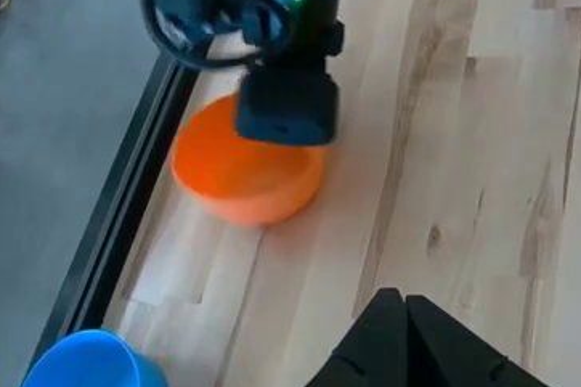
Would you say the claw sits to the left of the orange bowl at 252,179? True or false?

False.

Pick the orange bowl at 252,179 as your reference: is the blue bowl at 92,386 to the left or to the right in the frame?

Left.

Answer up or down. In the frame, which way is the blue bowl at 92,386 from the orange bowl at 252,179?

Down.

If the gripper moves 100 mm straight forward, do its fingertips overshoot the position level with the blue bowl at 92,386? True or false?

False.

